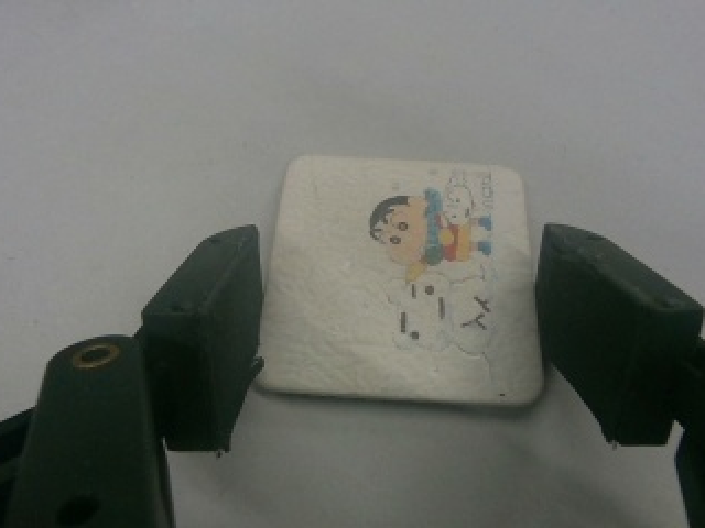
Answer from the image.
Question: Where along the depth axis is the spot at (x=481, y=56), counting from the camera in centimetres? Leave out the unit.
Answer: 14.1

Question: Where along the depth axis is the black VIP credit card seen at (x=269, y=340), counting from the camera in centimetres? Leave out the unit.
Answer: Black VIP credit card not visible.

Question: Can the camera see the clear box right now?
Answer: No.

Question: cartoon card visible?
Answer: Yes.

